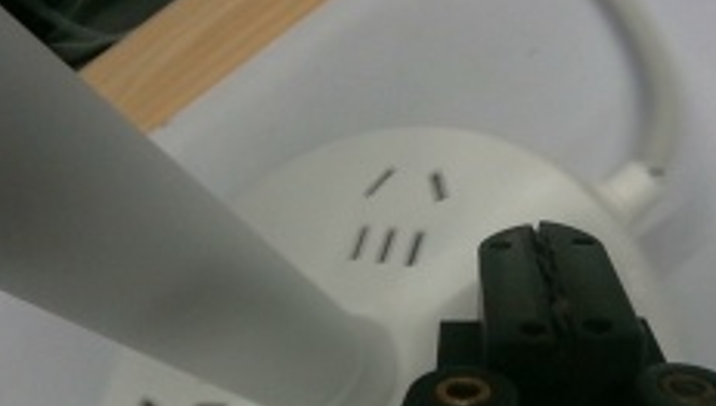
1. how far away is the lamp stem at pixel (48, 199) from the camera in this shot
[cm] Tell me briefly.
7.0 centimetres or so.
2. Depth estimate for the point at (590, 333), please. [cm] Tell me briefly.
Around 7.4 centimetres.
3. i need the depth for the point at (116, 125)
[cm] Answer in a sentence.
The depth is 7.5 centimetres.
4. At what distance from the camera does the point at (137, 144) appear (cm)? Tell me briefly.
Around 7.7 centimetres.
